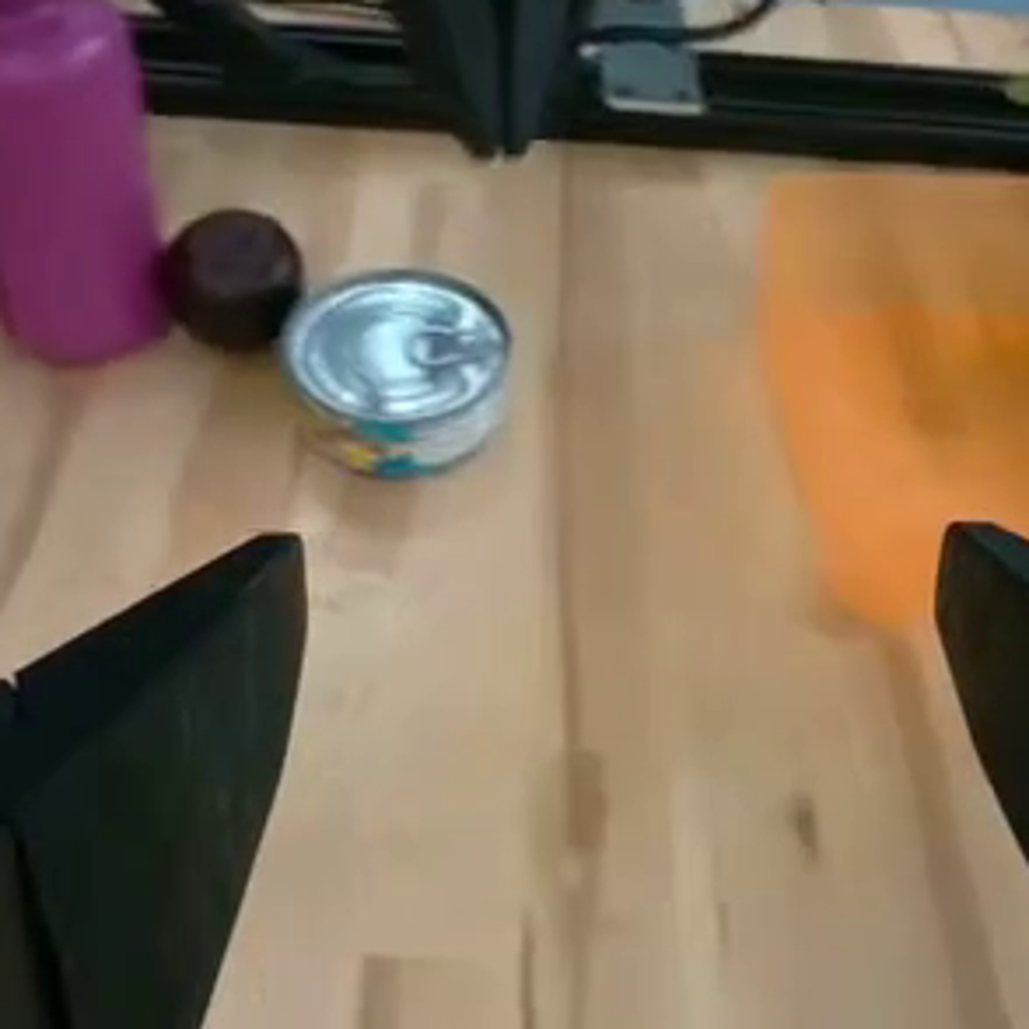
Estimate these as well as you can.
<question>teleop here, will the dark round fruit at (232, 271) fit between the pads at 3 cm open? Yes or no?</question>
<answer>No</answer>
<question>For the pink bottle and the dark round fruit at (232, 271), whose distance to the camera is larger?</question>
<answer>The dark round fruit</answer>
